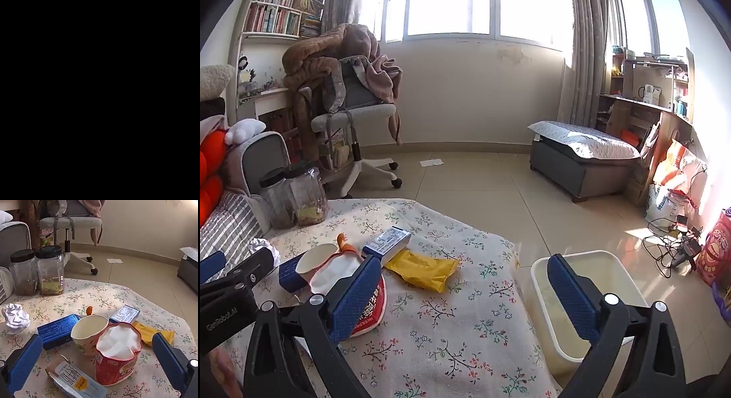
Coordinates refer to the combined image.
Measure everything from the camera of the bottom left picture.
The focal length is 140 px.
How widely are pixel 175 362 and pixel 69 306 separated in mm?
392

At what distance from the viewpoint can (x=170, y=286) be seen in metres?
1.172

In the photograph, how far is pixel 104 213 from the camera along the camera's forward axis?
1506mm

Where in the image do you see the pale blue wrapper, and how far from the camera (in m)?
(75, 383), 0.218 m

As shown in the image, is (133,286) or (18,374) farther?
(133,286)

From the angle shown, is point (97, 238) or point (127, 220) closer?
point (97, 238)

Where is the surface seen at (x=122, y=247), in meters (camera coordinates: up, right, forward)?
(0.693, 0.320, 1.745)

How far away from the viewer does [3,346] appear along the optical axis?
27.6 cm

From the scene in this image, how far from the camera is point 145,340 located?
1.049 feet

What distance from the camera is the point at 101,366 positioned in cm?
21.7

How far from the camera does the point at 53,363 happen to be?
0.237 metres

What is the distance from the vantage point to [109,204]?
4.647 feet

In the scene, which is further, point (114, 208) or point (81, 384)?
point (114, 208)

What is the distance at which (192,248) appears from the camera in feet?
3.785

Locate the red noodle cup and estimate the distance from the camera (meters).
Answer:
[117,361], 0.202 meters

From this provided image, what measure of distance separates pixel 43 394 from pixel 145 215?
1877 mm

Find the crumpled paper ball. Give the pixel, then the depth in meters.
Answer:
(15, 317), 0.307 meters

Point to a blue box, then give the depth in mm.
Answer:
[58, 330], 301 mm

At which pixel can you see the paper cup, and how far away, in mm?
[87, 334], 265 mm

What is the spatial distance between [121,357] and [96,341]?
74mm

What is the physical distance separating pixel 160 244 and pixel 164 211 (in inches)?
18.20

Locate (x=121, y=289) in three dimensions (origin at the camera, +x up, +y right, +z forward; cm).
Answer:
(4.0, 9.2, 54.3)
